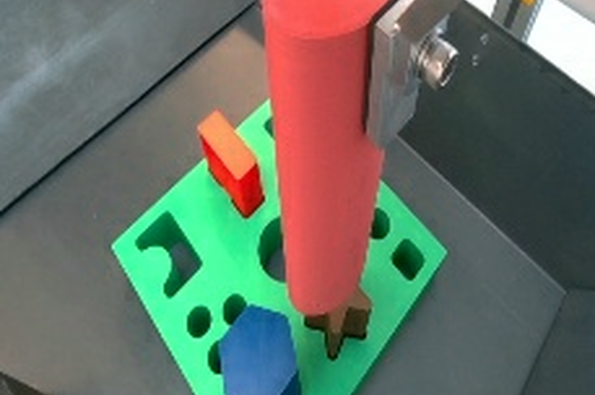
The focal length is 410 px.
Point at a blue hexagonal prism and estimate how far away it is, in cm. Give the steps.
Position in the image: (258, 354)
Opposite edges: (225, 379), (297, 369)
Apparent span = sqrt((297 - 225)^2 + (379 - 369)^2) = 73 px
Actual span ≈ 4.3 cm
Distance from the camera = focal length * actual span / apparent span = 410 * 4.3 / 73 = 24.2 cm
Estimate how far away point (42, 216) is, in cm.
44.9
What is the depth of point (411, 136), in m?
0.499
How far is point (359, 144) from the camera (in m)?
0.144
